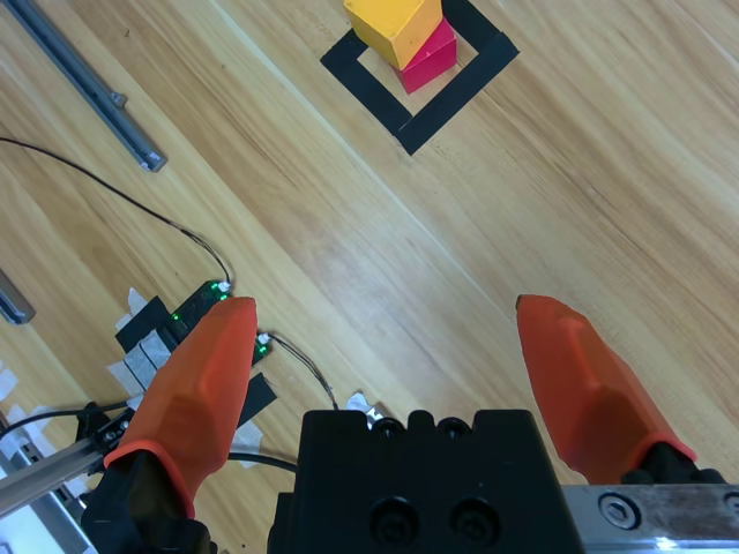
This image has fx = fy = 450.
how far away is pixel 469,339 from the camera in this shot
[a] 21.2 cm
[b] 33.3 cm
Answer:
b
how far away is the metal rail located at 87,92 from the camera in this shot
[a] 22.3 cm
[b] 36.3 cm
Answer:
b
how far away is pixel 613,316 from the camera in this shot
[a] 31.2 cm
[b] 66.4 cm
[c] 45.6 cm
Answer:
a
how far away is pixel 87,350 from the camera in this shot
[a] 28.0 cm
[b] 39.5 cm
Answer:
b
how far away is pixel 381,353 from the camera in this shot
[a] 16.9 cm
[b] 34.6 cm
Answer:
b
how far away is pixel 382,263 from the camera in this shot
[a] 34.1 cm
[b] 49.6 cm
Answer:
a
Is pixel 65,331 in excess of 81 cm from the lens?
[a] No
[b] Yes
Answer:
a
